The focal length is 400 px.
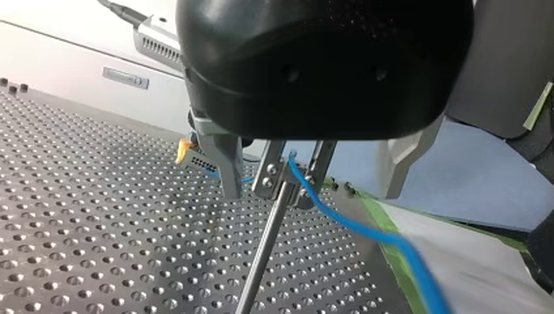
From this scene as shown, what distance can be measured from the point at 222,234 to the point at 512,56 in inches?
41.73

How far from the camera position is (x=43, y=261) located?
25.8 centimetres

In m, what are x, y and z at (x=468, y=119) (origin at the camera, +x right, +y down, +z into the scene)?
(0.564, -0.150, 1.204)

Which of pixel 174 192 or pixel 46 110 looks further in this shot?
pixel 46 110

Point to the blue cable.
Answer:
[353, 226]

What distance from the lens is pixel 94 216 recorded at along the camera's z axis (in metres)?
0.328

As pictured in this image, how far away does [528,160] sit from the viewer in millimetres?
1019

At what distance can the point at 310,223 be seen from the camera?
464 millimetres

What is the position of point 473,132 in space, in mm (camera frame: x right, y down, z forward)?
(528, -101, 1096)

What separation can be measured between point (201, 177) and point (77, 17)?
2.539 ft

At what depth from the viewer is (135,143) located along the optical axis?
1.745 ft

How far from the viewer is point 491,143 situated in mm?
1059

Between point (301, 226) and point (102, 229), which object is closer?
point (102, 229)

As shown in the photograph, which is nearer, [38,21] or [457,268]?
[457,268]

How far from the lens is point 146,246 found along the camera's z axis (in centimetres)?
31.1

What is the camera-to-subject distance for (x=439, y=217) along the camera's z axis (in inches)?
28.03

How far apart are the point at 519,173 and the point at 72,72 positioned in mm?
1130

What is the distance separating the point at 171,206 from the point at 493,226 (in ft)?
1.993
